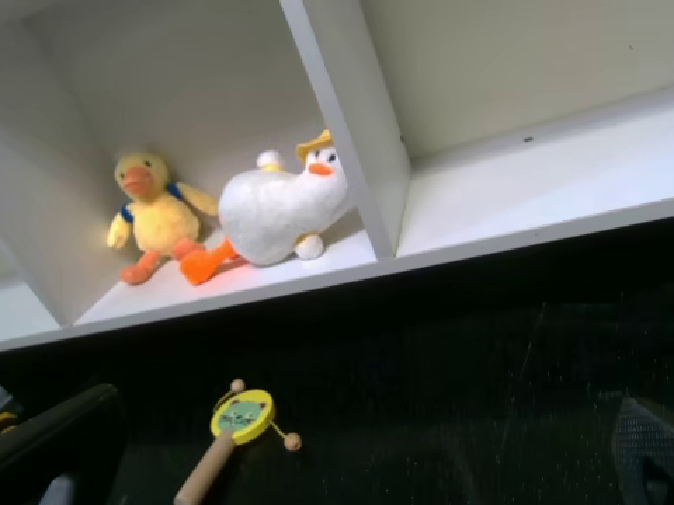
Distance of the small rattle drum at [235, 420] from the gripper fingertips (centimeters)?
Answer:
I'd put it at 28.4 centimeters.
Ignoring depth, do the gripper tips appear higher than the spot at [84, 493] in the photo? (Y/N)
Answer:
Y.
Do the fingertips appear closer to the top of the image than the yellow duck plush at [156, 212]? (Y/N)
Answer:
N.
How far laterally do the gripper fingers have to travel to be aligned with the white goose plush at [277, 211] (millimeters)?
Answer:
Something like 55 millimeters to the left.
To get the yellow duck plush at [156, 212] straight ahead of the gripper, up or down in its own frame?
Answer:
In the tool frame, pointing straight at the yellow duck plush at [156, 212] requires the gripper to move down.
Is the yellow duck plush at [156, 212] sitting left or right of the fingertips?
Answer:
For the yellow duck plush at [156, 212], it's left.
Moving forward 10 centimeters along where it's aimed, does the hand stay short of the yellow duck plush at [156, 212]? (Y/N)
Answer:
Y
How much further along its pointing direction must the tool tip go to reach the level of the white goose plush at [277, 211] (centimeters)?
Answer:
The white goose plush at [277, 211] is 24.5 centimeters ahead.
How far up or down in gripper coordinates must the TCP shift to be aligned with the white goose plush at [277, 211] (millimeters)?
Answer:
The gripper's vertical error to the white goose plush at [277, 211], expressed in its own frame, is 59 millimeters down.
